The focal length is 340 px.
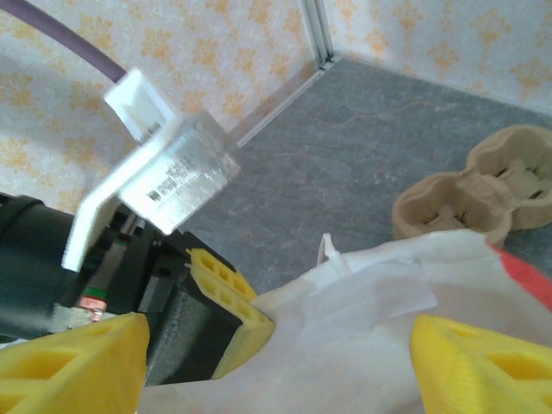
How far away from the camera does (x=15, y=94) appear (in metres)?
0.47

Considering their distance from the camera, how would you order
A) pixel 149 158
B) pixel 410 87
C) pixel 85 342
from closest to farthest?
pixel 85 342, pixel 149 158, pixel 410 87

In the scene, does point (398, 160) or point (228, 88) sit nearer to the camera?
point (398, 160)

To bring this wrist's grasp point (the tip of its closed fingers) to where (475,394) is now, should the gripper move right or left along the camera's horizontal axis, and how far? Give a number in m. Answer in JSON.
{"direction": "right", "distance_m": 0.038}

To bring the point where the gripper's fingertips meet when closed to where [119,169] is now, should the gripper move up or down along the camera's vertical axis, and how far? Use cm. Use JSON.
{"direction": "up", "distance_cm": 4.7}

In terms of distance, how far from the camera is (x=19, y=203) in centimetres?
14.5

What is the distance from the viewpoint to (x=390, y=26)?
0.63m

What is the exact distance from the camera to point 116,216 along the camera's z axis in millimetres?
169

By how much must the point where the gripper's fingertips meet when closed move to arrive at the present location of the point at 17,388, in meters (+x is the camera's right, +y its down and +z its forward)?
(-0.045, -0.003, -0.036)

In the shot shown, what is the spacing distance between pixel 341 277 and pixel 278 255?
327 millimetres

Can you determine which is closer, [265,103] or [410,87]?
[410,87]

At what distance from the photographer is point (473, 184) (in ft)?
1.24

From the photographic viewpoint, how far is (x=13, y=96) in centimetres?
47.5

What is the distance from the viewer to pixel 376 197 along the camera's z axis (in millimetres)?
511

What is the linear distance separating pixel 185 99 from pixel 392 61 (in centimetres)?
41.9

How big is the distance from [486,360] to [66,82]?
2.009ft

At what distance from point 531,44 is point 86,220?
605 mm

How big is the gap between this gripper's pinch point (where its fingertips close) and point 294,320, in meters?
0.10

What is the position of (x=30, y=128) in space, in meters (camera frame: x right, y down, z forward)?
(-0.377, -0.115, 0.506)

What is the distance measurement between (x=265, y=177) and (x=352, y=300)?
0.44 metres

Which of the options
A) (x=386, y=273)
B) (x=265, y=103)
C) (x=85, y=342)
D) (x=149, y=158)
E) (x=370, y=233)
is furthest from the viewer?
(x=265, y=103)

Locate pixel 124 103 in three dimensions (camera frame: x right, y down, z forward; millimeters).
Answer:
(-64, -42, 139)

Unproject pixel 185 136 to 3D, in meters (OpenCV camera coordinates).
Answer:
(-0.033, -0.024, 0.118)

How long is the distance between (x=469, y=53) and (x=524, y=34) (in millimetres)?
84

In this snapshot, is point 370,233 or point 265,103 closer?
point 370,233

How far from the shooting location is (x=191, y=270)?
15.9 cm

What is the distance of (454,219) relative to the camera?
402 mm
